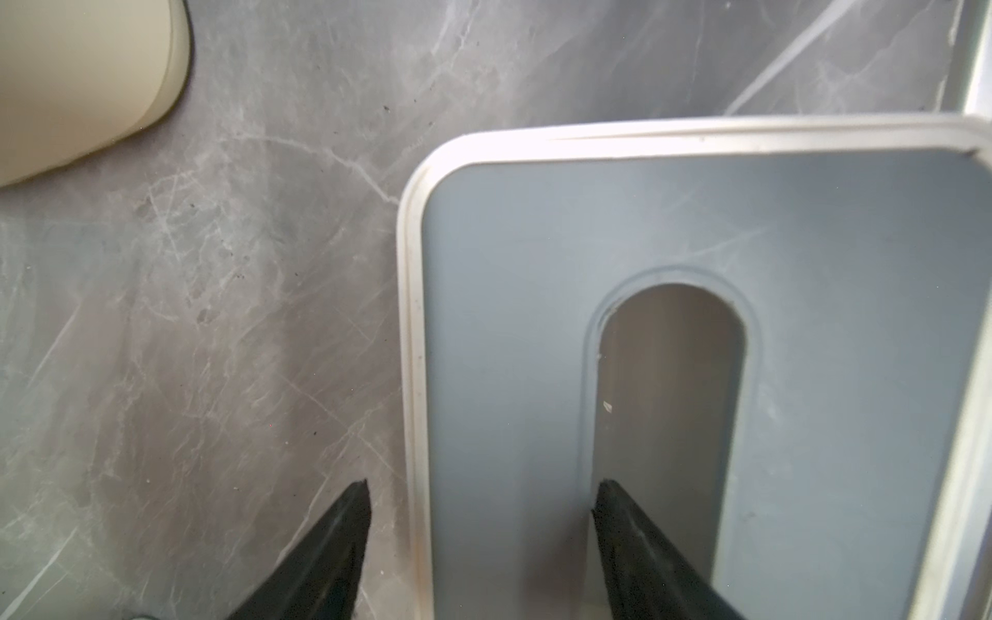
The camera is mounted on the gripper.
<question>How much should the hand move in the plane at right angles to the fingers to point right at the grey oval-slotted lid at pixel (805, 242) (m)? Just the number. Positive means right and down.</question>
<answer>0.068, -0.066</answer>
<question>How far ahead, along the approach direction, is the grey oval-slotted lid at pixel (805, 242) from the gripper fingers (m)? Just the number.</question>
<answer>0.010</answer>
